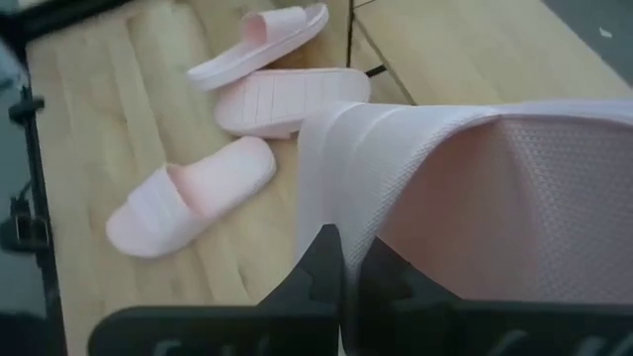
What width must the gripper clear to close on the strapped slide at [185, 196]?
[A] 35.8 cm
[B] 18.9 cm
[C] 9.9 cm
=> [C] 9.9 cm
Measure longest side of the strapped slide at [185, 196].
[A] 24.1 cm
[B] 50.1 cm
=> [A] 24.1 cm
